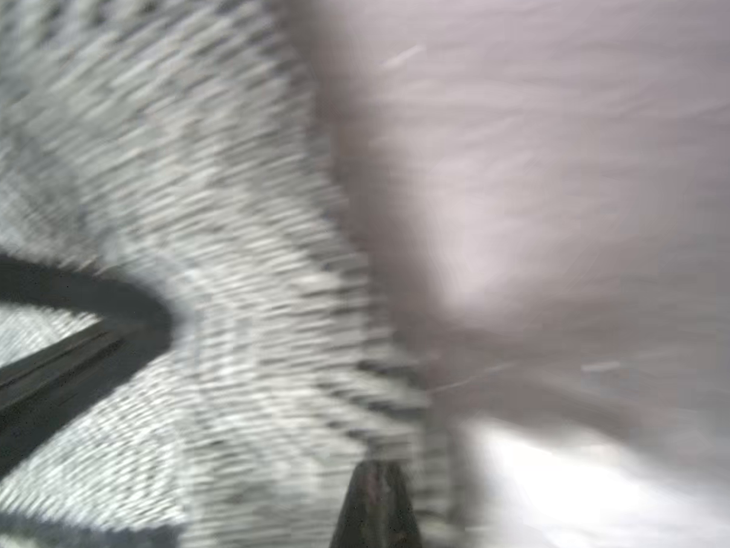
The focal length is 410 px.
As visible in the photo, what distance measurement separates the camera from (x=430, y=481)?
0.130 metres

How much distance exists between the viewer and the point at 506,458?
0.115 meters

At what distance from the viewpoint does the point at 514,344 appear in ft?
0.344

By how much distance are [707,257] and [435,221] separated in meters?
0.059

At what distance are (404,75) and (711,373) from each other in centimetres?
9.3

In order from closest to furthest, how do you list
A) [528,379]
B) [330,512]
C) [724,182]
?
[724,182] → [528,379] → [330,512]

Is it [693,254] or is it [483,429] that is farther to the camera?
[483,429]

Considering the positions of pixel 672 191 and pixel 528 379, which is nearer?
pixel 672 191

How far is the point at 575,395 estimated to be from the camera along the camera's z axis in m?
0.101

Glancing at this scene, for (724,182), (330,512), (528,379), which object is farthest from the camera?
(330,512)

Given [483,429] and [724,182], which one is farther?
[483,429]

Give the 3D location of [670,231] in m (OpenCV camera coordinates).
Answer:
(0.065, -0.008, 0.081)

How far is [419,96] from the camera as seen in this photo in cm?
9.3

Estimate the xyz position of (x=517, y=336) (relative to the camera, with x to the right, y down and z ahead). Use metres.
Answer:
(0.040, 0.015, 0.104)

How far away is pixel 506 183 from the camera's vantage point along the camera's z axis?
3.64 inches

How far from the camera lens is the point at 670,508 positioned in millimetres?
97

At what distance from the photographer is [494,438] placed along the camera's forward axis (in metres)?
0.116

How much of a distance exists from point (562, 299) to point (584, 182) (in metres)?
0.027

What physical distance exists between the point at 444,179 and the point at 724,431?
8.2 cm

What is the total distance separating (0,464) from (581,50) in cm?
15.8

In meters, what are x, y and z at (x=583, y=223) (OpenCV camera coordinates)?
(0.050, -0.011, 0.088)

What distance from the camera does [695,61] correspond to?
0.071m

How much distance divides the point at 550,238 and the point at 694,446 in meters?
0.055
